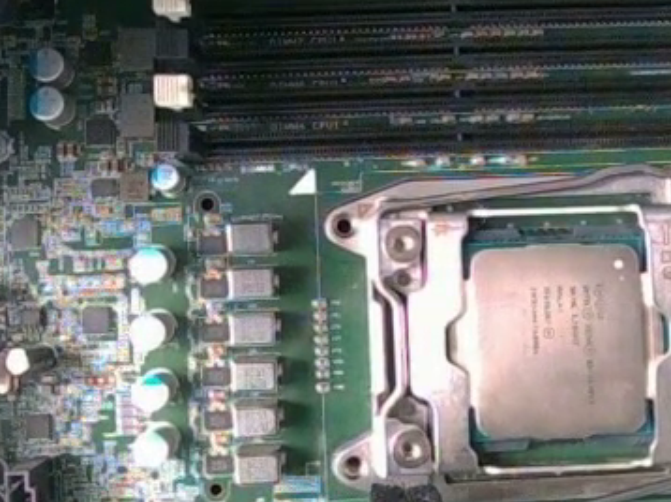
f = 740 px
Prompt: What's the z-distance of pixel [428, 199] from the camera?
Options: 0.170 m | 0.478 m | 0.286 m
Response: 0.170 m

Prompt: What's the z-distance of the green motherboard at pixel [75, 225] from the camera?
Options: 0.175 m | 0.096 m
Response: 0.175 m

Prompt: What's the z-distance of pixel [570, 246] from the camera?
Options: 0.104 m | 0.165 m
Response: 0.165 m

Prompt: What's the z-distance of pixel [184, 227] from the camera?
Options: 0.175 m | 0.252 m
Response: 0.175 m

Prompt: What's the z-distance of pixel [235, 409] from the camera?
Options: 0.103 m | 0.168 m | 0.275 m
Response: 0.168 m

